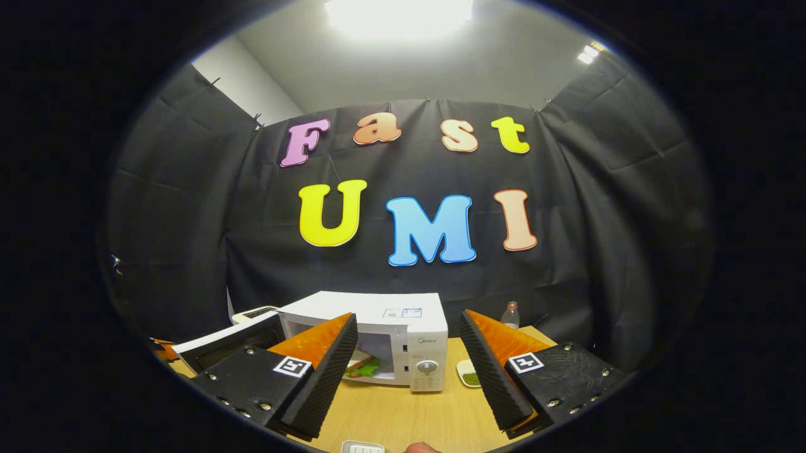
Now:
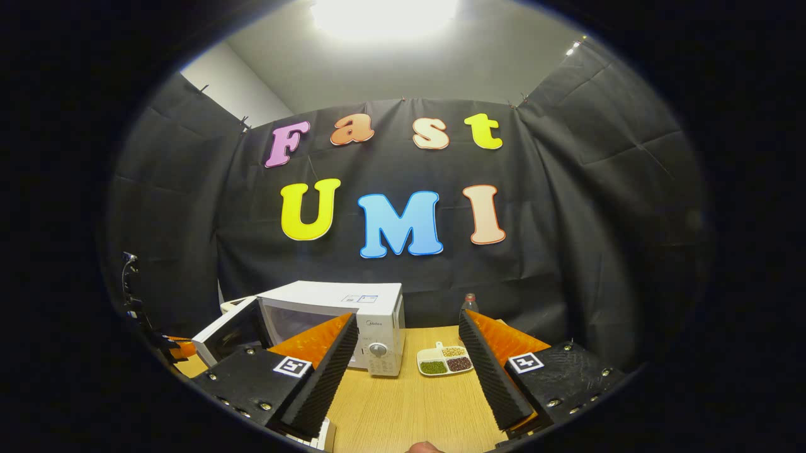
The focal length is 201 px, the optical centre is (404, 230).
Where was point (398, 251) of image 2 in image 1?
[429, 259]
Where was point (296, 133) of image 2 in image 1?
[315, 131]
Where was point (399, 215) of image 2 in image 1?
[431, 220]
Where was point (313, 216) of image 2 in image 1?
[337, 220]
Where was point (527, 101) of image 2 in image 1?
[550, 106]
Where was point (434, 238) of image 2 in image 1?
[467, 244]
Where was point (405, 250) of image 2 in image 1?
[437, 257]
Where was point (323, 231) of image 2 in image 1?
[349, 236]
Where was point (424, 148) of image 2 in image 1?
[453, 150]
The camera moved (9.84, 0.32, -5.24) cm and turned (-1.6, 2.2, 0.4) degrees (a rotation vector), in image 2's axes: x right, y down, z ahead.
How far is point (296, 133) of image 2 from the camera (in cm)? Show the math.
Same point in image 1: (315, 131)
Lens distortion: too large to triangulate
Depth by eye ≈ 90.7 cm
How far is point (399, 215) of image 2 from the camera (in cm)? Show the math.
Same point in image 1: (431, 220)
Lens distortion: small
Without the rotation = (431, 220) rotated by (1.6, -2.2, -0.4) degrees = (423, 214)
Disparity in x = 423 − 399 = 24 px
Pixels from centre = 423 − 404 = 19 px
Depth = (focal length × move right − pixels from centre × move ahead) / disparity = (201 × 9.84 − 19 × (-5.24)) / 24 = (1977.84 − (-99.56)) / 24 = 2077.4 / 24 = 86.6 cm
